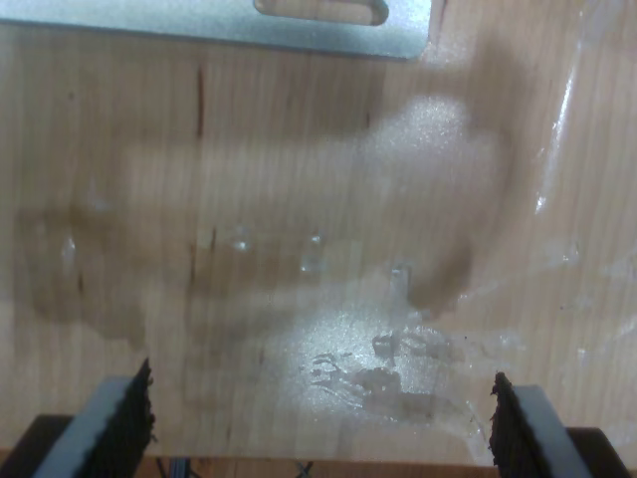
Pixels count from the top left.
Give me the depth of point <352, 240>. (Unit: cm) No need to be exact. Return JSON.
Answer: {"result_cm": 16}
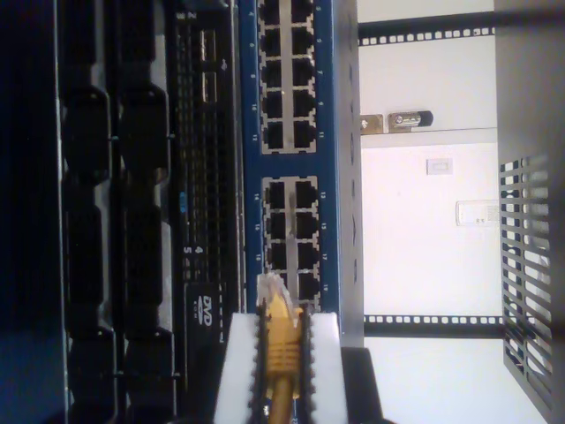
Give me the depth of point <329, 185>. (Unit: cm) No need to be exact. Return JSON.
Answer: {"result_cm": 24}
